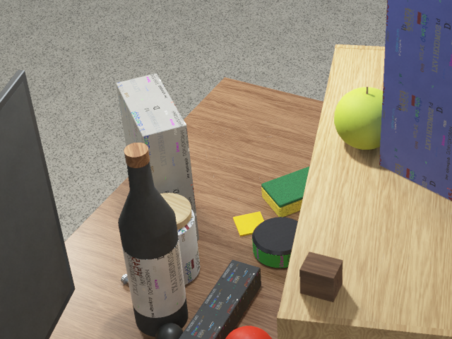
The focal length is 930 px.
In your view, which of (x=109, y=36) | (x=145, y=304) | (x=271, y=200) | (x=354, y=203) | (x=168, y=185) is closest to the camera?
(x=354, y=203)

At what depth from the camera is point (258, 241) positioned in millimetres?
1399

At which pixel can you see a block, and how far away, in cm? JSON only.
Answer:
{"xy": [320, 276], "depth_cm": 88.9}

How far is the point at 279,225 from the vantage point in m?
1.424

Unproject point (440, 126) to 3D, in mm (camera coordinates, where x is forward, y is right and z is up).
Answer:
(966, 222, 45)

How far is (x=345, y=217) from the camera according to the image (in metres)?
1.000

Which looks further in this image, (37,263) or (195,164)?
(195,164)

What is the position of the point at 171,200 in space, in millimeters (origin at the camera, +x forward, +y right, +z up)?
(1348, -79, -44)

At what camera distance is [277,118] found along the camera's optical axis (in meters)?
1.708

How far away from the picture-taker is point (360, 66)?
1.233 m

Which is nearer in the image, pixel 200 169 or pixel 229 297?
pixel 229 297

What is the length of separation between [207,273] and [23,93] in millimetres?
511

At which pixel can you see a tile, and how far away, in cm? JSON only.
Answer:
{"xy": [247, 222], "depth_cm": 148.2}

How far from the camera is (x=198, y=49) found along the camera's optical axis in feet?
11.323

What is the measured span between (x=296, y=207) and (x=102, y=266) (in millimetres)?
321

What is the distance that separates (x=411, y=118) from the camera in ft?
3.252

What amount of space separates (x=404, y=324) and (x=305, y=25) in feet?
9.055

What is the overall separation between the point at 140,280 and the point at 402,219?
1.327 ft

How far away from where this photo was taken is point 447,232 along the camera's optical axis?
97.1 centimetres
